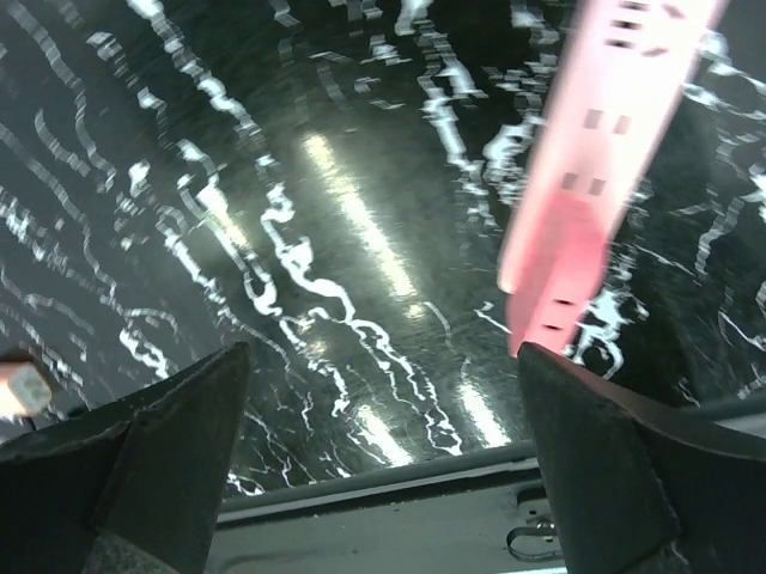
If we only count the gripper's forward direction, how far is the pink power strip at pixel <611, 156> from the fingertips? 9 cm
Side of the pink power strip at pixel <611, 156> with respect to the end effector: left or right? right
